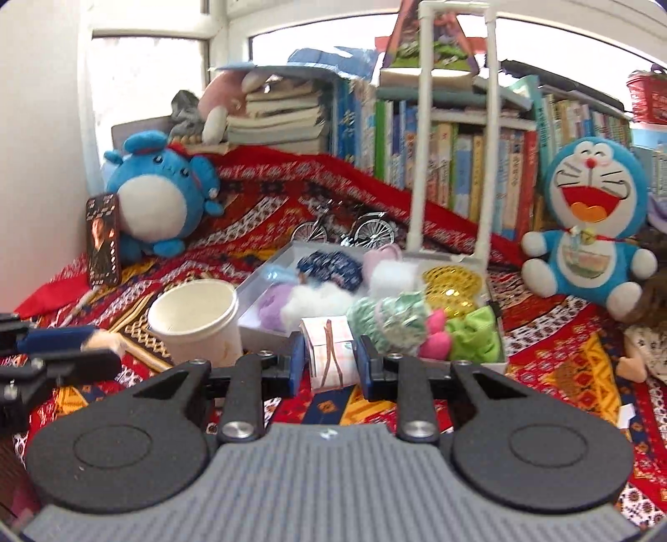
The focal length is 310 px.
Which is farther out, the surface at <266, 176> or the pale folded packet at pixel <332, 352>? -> surface at <266, 176>
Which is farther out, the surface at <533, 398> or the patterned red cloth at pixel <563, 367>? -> patterned red cloth at pixel <563, 367>
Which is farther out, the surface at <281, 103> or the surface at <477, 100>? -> surface at <281, 103>
